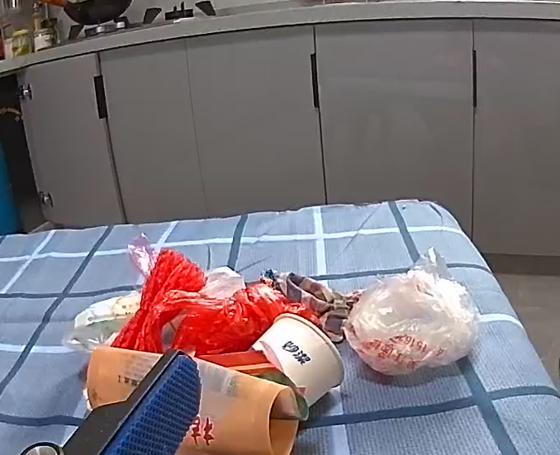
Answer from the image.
How far apart are the point at (472, 340) and the point at (3, 104) in real space, point to point?

2.135 m

Range to the point at (82, 162)?

1.848 m

farther from camera: the point at (3, 104) than the point at (472, 340)?

yes

